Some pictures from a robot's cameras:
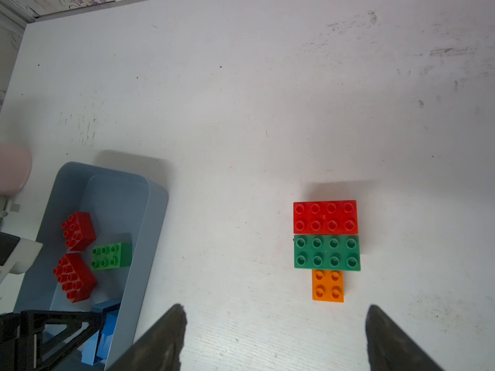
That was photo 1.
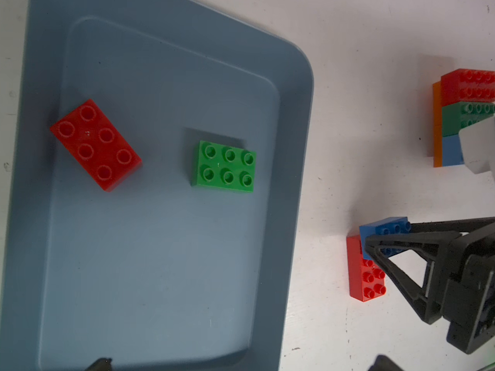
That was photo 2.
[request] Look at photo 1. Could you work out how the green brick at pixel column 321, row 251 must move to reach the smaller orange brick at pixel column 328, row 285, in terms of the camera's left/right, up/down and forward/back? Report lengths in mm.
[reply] right: 9 mm, down: 36 mm and forward: 11 mm
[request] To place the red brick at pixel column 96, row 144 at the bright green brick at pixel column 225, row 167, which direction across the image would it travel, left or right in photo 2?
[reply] right
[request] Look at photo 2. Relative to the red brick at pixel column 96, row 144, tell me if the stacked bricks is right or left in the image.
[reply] right
